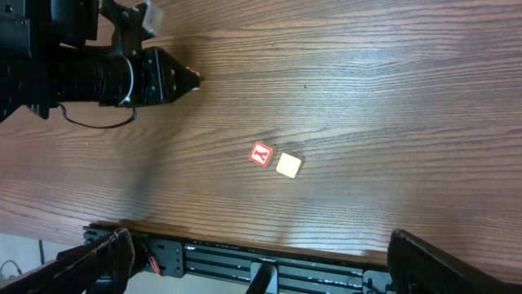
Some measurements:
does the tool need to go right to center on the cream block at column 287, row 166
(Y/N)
Y
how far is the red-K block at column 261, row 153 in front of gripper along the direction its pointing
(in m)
approximately 0.292 meters
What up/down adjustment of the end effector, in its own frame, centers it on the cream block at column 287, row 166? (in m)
0.119 meters down
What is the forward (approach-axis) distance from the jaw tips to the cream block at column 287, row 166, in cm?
approximately 27.3 centimeters
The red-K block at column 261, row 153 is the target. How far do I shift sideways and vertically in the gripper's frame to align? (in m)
0.002 meters right / 0.109 meters down
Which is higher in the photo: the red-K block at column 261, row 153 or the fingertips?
the red-K block at column 261, row 153
